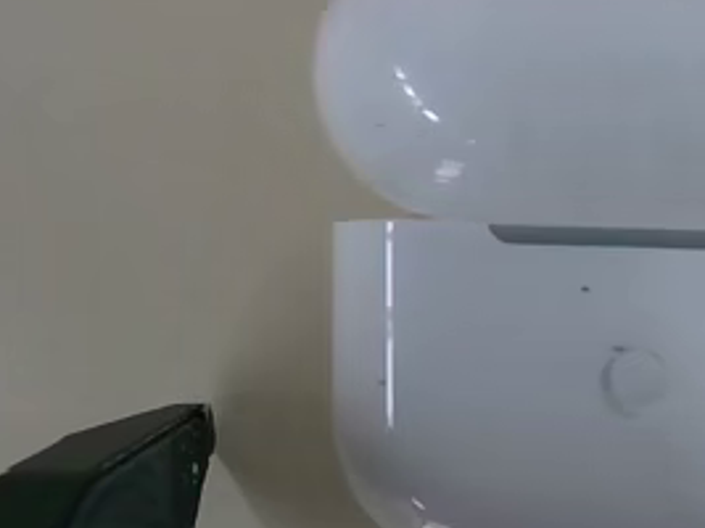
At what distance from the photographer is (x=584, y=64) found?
2.78 inches

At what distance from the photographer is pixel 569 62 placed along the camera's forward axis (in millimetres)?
71

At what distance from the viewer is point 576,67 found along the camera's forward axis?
0.071m

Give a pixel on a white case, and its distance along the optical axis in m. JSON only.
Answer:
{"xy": [629, 389], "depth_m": 0.082}

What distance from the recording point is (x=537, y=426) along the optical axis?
0.273 feet

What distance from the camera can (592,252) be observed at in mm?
82

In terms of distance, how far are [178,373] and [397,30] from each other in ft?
0.149

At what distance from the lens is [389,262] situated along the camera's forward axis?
0.085 metres

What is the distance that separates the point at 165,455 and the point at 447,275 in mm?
28

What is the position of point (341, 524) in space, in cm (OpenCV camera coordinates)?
(-0.1, 2.5, 9.8)

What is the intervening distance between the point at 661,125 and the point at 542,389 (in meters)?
0.024

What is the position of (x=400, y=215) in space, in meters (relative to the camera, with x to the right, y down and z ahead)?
(0.005, -0.004, 0.099)

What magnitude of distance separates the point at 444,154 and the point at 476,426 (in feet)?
0.079

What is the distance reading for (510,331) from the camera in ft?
0.272

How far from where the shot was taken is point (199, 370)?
0.336 ft
